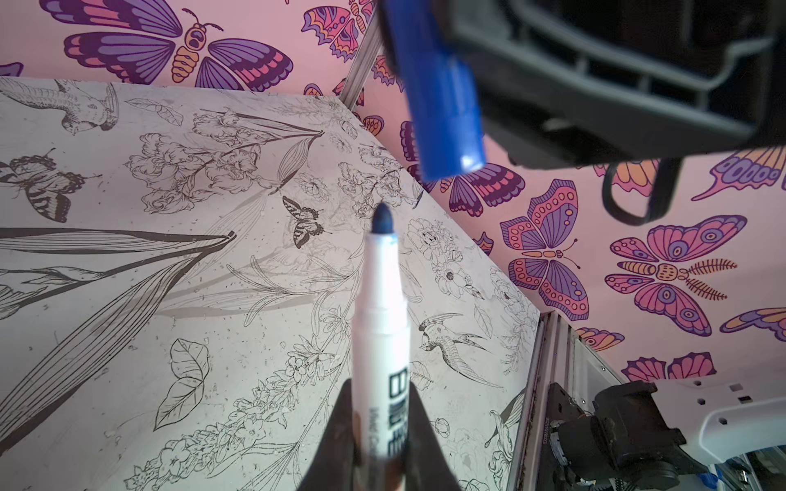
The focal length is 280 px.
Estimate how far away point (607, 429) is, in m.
0.33
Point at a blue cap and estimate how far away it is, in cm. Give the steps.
Position in the image: (440, 106)
Edges: (405, 92), (471, 74)
Size in pixels = sqrt((471 - 405)**2 + (92 - 74)**2) = 68 px
Physical size ~ 1.3 cm
Depth = focal length * physical size / size in pixels = 280 * 1.3 / 68 = 5.4 cm
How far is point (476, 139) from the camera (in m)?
0.06
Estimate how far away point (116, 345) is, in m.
0.23
